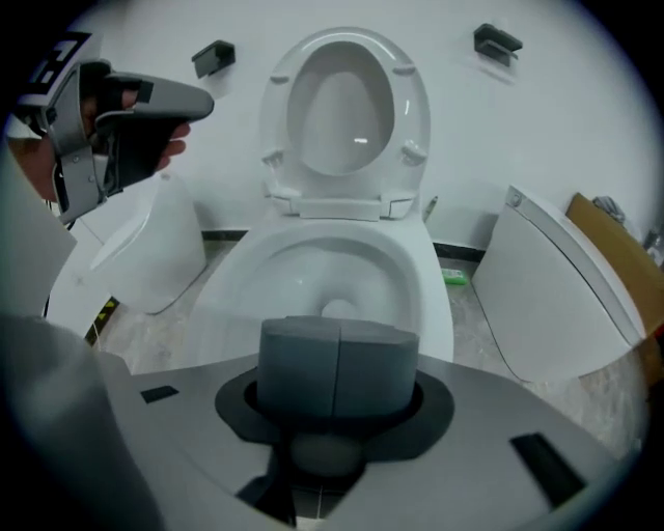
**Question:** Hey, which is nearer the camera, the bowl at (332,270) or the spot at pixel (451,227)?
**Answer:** The bowl at (332,270).

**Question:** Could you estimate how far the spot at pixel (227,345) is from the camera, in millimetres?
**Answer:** About 159 millimeters.

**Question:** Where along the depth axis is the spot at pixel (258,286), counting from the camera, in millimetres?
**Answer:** About 266 millimeters.

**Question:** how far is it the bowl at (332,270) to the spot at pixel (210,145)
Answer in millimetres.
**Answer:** About 957 millimeters.

